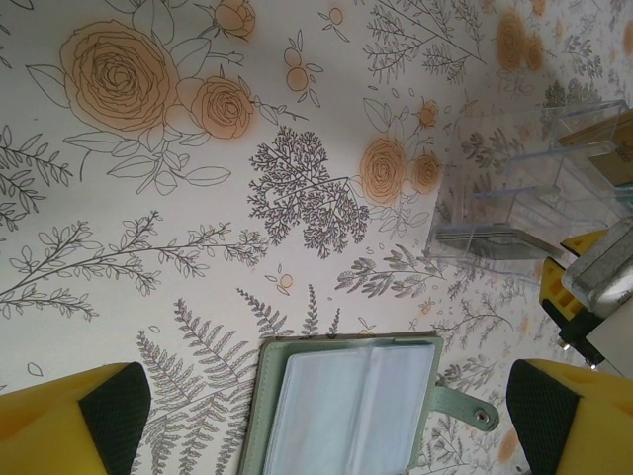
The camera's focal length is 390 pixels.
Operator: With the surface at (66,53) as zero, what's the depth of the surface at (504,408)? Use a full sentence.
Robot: The distance from the camera to the surface at (504,408) exceeds that to the surface at (66,53) by 10 in.
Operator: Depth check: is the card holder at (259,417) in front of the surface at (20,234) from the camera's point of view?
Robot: no
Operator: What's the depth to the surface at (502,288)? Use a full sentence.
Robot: The distance between the lens and the surface at (502,288) is 14 in.
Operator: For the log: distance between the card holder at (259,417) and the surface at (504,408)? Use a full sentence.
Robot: The card holder at (259,417) and the surface at (504,408) sit about 12 in from each other.
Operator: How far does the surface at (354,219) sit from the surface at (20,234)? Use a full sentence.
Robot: The surface at (20,234) and the surface at (354,219) are 6 in apart.
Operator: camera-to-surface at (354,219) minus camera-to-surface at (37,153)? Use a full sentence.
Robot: With the surface at (37,153) set to zero depth, the surface at (354,219) sits at 4 in.
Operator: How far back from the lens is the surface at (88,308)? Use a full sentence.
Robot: From the viewpoint of this photo, the surface at (88,308) is 6 in away.
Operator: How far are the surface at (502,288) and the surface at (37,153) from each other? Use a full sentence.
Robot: The surface at (37,153) lies at a distance from the surface at (502,288) of about 14 in.
